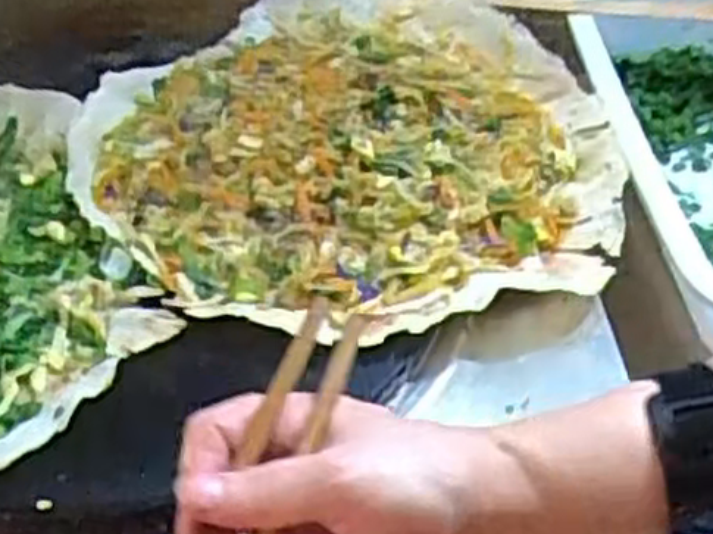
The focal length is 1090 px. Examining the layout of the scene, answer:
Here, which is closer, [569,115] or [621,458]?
[621,458]

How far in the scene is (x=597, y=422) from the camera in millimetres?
396

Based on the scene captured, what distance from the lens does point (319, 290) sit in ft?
1.831

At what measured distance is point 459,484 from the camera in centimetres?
38.1

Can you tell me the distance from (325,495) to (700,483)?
126 mm

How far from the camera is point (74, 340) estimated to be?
1.753 feet

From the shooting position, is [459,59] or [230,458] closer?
[230,458]

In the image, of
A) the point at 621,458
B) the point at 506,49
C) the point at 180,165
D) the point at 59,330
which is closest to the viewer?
the point at 621,458

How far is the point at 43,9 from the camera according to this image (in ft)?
2.560

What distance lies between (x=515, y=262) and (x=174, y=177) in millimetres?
196

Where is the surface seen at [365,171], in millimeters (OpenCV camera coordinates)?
(4, -53, 613)

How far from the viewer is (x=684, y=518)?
0.377 meters

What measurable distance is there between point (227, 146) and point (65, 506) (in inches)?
9.73

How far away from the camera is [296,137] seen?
25.19 inches

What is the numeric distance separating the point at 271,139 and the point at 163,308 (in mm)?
142

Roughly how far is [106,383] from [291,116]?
230mm

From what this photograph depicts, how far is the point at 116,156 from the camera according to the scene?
628 millimetres

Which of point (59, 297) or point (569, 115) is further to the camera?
point (569, 115)

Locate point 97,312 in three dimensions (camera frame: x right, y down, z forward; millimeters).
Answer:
(-132, 23, 547)

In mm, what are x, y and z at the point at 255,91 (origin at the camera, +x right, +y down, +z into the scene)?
(-64, -109, 682)

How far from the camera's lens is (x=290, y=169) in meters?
0.617

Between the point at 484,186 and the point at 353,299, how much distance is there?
115 millimetres

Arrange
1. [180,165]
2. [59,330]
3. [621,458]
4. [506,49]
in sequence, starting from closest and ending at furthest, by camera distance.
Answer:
[621,458] < [59,330] < [180,165] < [506,49]
